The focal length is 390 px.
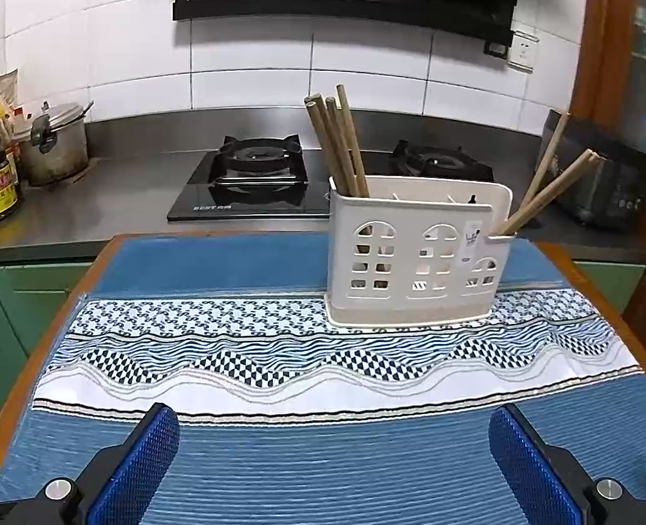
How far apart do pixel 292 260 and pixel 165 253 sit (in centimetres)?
18.4

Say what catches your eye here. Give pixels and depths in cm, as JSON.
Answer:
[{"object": "gas hob", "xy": [262, 175], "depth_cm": 79.1}, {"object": "pot", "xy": [59, 143], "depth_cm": 78.4}, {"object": "white plastic utensil holder", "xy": [418, 256], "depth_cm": 35.5}, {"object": "blue patterned cloth", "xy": [330, 482], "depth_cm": 24.7}]

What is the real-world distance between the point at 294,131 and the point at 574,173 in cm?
83.5

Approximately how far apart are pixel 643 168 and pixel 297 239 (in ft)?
2.60

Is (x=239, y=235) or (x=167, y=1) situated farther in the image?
(x=167, y=1)

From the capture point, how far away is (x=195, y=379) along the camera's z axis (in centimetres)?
32.4

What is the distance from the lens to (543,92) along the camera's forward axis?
1.00m

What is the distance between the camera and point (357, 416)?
0.30m

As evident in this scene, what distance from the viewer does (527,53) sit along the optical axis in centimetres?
92.7

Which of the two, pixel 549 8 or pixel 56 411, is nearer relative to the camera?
pixel 56 411

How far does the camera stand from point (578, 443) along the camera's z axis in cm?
26.4

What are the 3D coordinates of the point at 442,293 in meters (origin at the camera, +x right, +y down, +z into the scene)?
(0.123, 0.031, 0.384)

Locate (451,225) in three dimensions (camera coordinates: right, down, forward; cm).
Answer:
(11.7, -3.5, 34.0)

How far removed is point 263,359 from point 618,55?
1.28 metres

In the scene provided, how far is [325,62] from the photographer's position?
3.116ft

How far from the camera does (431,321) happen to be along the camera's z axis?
0.40 metres

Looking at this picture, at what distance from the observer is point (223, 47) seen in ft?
2.95

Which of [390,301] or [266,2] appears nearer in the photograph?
[390,301]
